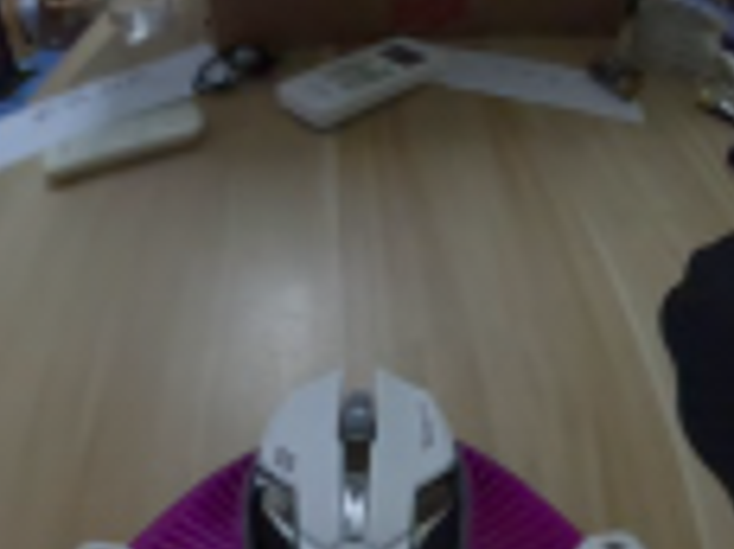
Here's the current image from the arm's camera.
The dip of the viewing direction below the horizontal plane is 47°.
